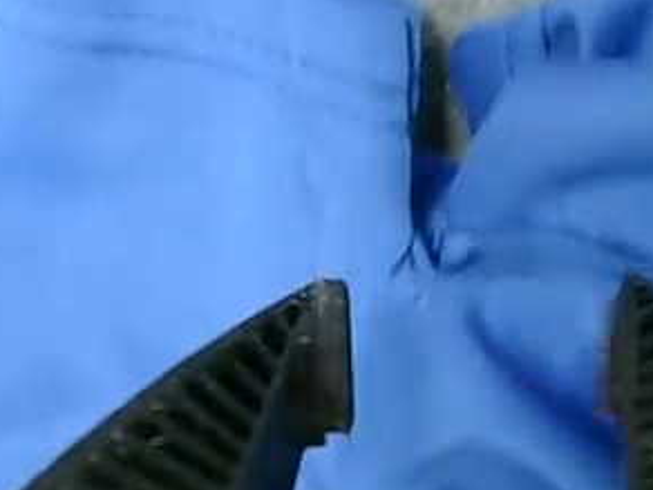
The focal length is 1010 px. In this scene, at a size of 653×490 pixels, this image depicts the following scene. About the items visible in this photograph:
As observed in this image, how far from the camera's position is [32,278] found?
17.4 cm

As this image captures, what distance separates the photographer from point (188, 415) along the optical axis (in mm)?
108

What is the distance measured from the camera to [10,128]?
0.17 m

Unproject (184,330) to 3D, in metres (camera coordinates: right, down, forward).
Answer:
(-0.022, 0.013, 0.165)

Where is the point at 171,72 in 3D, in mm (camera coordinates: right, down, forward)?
(-25, -28, 166)

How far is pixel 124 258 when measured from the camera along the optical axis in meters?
0.17

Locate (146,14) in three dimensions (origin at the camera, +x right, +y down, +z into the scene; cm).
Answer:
(-2.9, -3.7, 16.2)

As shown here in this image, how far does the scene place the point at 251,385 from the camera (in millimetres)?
115

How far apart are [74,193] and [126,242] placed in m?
0.01

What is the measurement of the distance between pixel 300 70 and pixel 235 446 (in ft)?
0.25

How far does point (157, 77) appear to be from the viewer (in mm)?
166

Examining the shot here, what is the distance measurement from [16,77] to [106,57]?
0.048 ft

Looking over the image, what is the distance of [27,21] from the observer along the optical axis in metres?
0.16

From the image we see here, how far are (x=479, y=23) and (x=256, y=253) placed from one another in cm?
5.2

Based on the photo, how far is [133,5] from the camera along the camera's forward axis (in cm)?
16.2

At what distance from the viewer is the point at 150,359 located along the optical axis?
0.550ft
